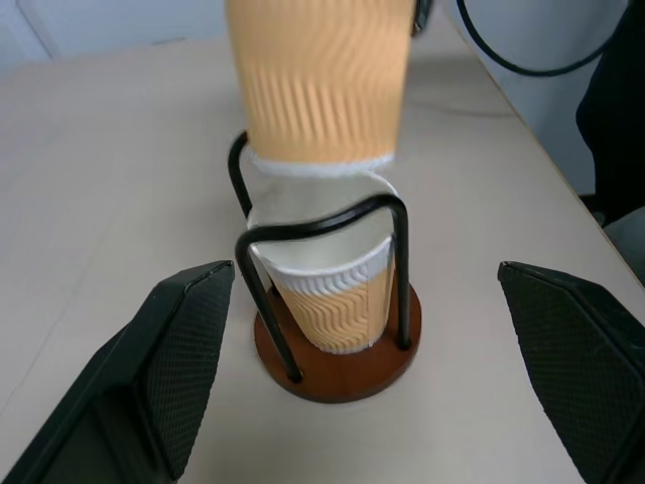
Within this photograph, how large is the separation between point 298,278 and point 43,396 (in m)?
0.21

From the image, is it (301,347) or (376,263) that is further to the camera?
(301,347)

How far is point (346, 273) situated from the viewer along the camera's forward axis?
155 mm

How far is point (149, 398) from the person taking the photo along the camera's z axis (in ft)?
0.20

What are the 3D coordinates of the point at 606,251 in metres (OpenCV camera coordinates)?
(0.192, 0.005, 0.266)

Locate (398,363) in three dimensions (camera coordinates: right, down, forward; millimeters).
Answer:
(40, 62, 207)

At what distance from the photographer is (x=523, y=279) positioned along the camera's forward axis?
0.09 metres

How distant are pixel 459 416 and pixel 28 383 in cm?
26.8

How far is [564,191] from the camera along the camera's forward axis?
305 millimetres

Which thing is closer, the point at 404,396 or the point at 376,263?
the point at 376,263

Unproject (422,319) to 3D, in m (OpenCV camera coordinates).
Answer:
(0.063, 0.047, 0.249)

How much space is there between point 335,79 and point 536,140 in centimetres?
30.7

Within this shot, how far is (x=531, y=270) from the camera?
0.294 feet

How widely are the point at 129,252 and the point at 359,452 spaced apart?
234 millimetres

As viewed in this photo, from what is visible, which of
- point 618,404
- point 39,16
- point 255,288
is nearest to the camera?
point 618,404

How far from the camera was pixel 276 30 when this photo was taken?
104 mm

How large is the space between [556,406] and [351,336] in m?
0.12

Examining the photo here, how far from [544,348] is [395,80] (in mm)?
82

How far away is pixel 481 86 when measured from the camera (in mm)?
419

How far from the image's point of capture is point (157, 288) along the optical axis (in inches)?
3.09

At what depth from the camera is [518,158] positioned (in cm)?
33.5

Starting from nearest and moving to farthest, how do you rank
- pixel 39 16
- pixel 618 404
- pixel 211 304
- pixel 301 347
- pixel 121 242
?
1. pixel 618 404
2. pixel 211 304
3. pixel 301 347
4. pixel 121 242
5. pixel 39 16
